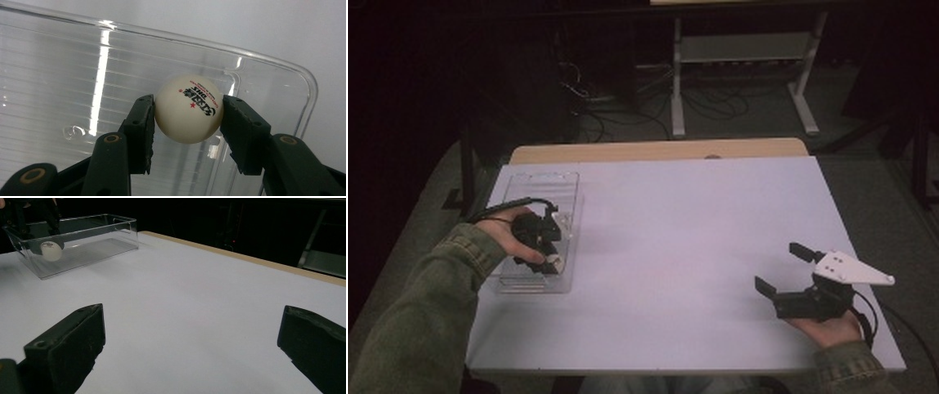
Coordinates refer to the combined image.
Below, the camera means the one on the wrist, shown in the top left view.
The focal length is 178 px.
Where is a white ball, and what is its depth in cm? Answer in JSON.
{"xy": [189, 109], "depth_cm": 8.1}
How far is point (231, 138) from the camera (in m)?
0.084
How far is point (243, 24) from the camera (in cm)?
14.3
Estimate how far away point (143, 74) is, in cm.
15.1
